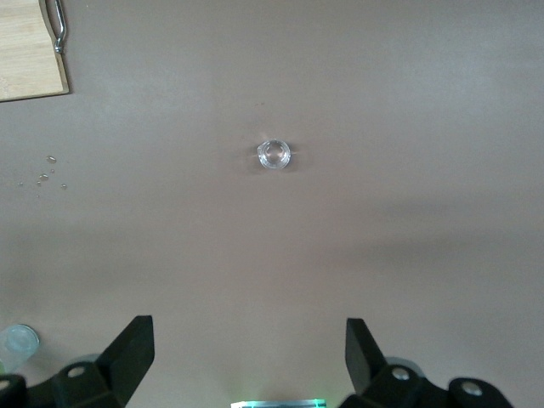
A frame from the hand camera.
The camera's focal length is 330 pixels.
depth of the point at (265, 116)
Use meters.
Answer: 0.548 meters
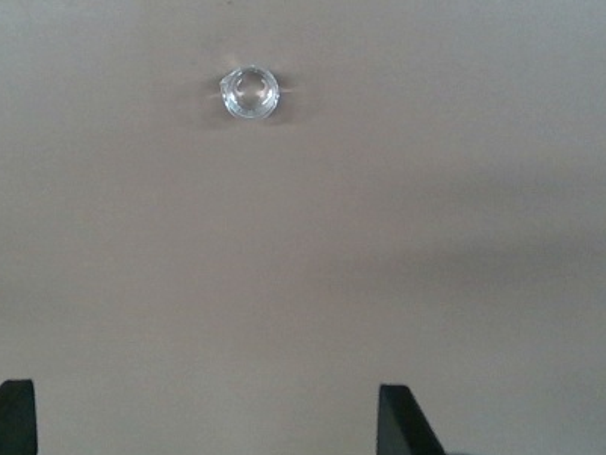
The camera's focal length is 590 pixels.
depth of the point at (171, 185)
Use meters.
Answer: 0.571 meters
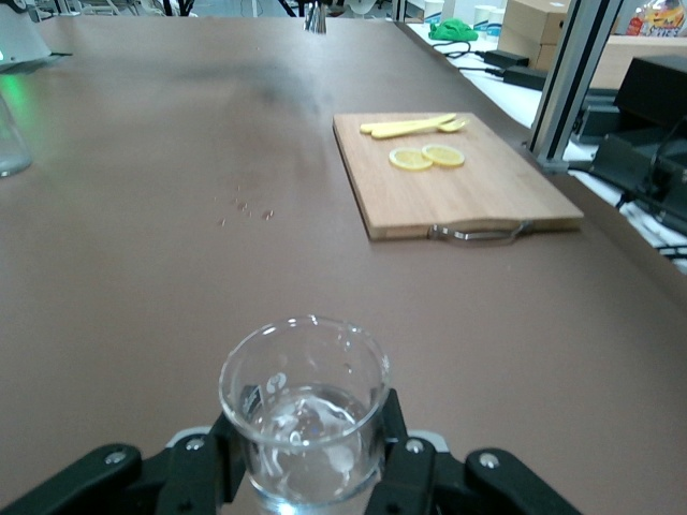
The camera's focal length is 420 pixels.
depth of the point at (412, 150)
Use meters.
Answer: 0.553 meters
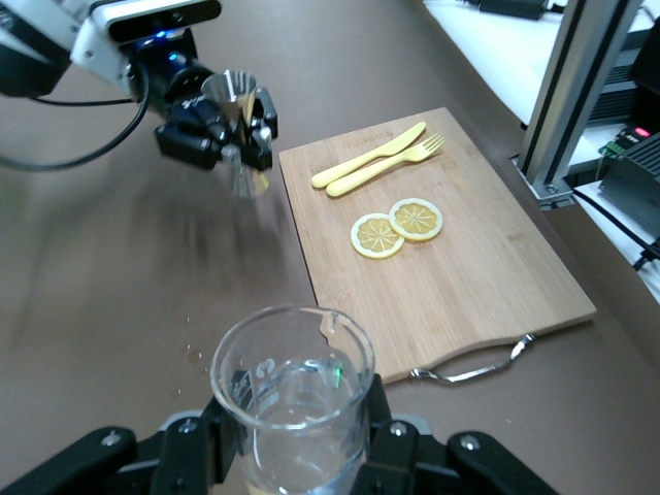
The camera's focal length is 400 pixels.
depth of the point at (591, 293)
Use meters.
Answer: 0.375 meters
